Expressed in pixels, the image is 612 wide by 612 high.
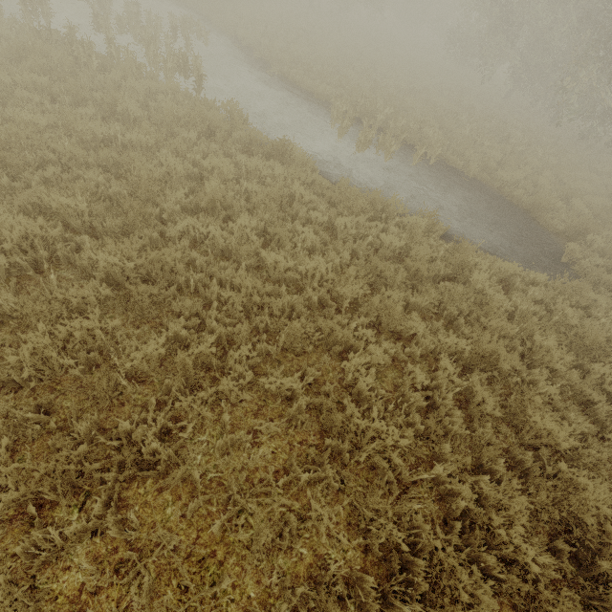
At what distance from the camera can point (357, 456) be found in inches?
147

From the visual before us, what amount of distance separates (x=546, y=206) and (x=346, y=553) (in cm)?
1165

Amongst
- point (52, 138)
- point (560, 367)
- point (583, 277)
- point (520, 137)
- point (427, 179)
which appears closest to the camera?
point (560, 367)

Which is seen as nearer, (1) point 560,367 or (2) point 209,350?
(2) point 209,350

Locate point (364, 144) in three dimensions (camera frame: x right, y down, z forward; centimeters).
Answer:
(195, -533, 1012)

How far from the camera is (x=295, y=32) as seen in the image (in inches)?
705

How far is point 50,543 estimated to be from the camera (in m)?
2.67

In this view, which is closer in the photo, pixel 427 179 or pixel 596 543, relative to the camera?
pixel 596 543

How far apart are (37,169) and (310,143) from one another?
7.26 m

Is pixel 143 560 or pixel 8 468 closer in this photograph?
pixel 8 468

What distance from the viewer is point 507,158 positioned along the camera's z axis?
12805mm

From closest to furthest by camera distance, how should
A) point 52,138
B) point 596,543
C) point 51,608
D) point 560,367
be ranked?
point 51,608 < point 596,543 < point 560,367 < point 52,138

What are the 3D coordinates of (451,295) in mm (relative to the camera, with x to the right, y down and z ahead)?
(2794, -211, 5863)

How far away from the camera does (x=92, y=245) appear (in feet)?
15.1

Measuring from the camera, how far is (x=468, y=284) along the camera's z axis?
6.52 metres

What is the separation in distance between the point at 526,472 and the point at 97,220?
7.49 m

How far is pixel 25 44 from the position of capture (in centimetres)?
789

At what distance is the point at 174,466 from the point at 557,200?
1333 centimetres

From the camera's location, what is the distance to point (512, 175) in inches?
440

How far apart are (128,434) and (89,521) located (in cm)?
78

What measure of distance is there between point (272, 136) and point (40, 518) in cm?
1006

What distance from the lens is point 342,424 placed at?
157 inches

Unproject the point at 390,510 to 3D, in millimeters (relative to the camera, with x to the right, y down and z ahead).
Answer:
(825, 1991, 2984)
